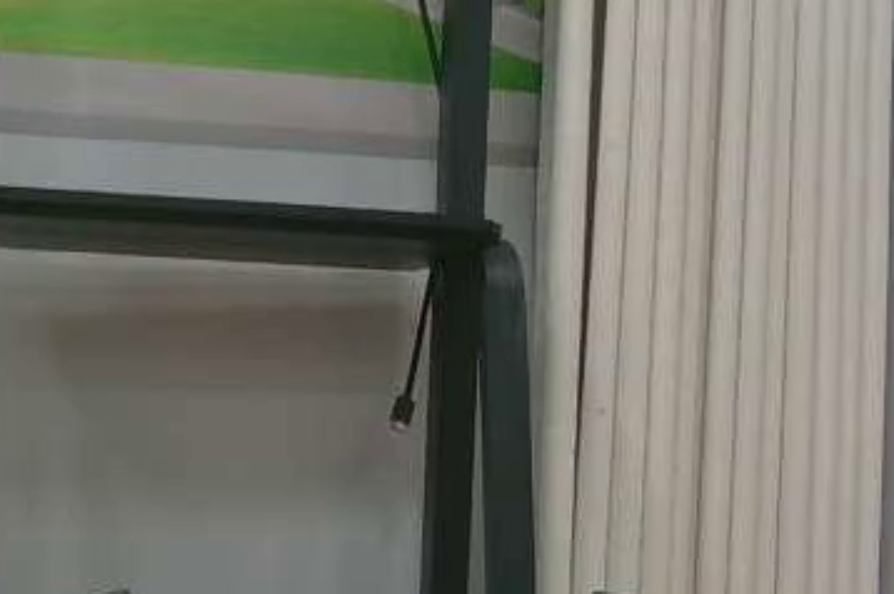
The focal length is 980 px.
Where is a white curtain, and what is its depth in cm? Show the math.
Location: (727, 230)
Opposite edges: (540, 231), (885, 239)
Apparent size = √((885 − 540)² + (239 − 231)²) = 345 px
Actual size ≈ 37.2 cm
Depth = focal length × actual size ÷ apparent size = 980 × 37.2 ÷ 345 = 105.7 cm
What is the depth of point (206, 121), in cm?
107.5
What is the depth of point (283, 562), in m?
1.111
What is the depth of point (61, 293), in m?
1.062
